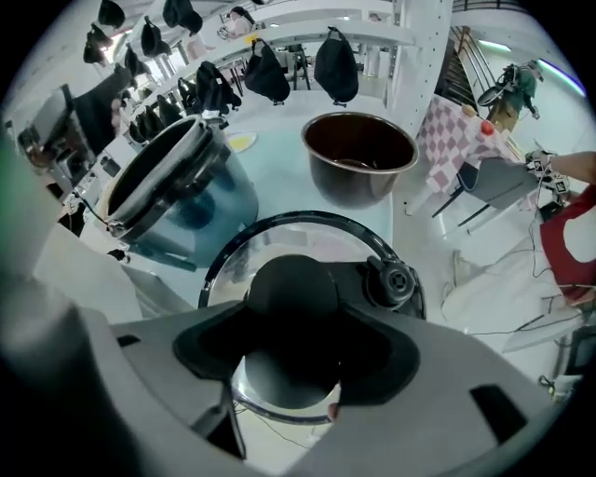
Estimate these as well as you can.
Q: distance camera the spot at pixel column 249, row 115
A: Somewhere near 61.0 cm.
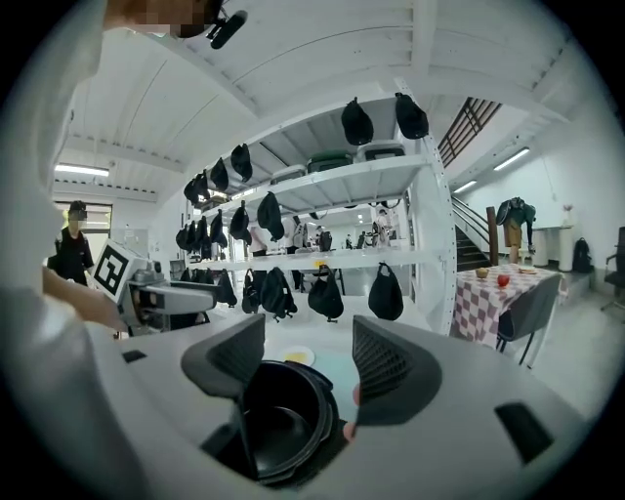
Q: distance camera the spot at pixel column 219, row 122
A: Somewhere near 141.9 cm.
